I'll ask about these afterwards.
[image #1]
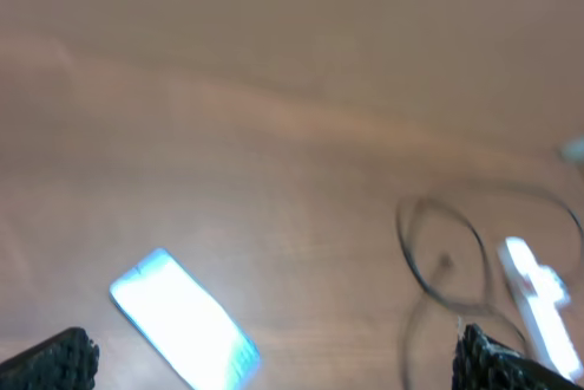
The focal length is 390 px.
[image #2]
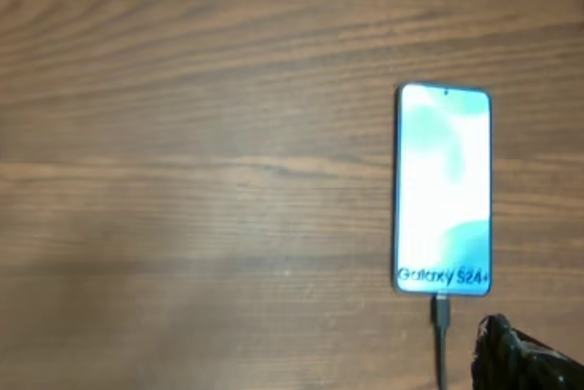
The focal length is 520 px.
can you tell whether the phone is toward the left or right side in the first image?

Left.

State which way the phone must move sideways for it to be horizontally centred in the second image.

Left.

